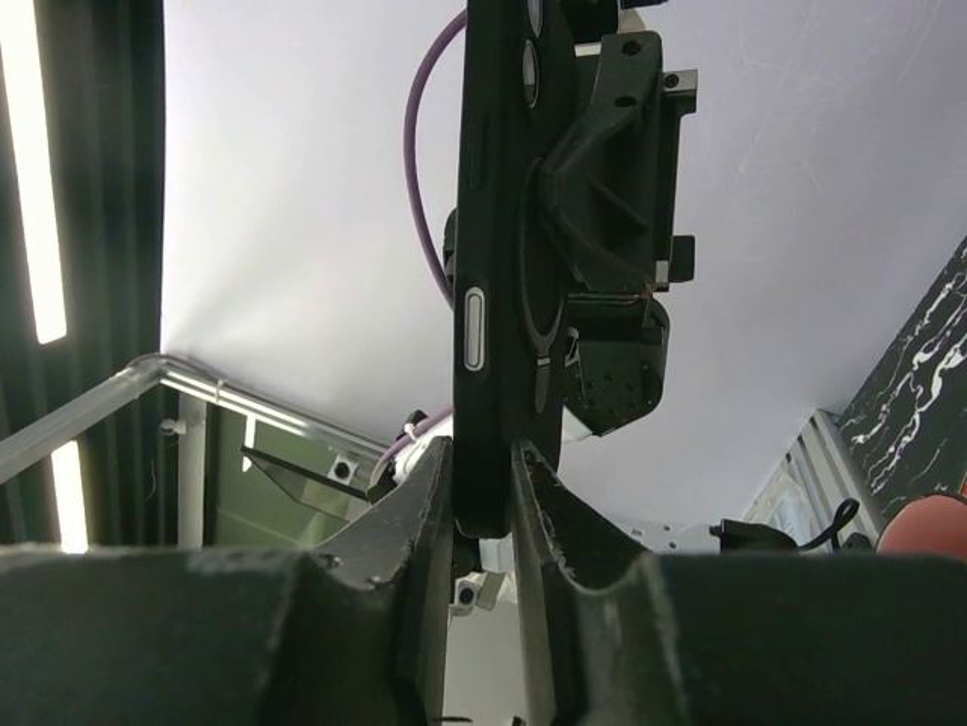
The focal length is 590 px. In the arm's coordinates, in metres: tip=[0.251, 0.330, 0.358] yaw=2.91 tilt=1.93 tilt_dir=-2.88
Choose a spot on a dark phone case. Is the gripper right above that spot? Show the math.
Dark phone case: at (508, 401)
Where the gripper would land: (482, 446)
Error right in the picture ≈ 0.015 m
Error up in the picture ≈ 0.003 m
Picture right, in the arm's axes = (cos(yaw), sin(yaw)) = (cos(2.91), sin(2.91)) = (-0.973, 0.230)
Picture up, in the arm's axes = (-sin(yaw), cos(yaw)) = (-0.230, -0.973)
Move = error right × picture right + error up × picture up = 0.015 × (-0.973, 0.230) + 0.003 × (-0.230, -0.973) = (-0.015, 0.001) m
Goal = tip + move = (0.251, 0.330) + (-0.015, 0.001) = (0.236, 0.331) m
Distance to move = √((-0.015)² + 0.001²) = 0.015 m
Lined up (within 0.02 m)? 0.015 < 0.02, so yes
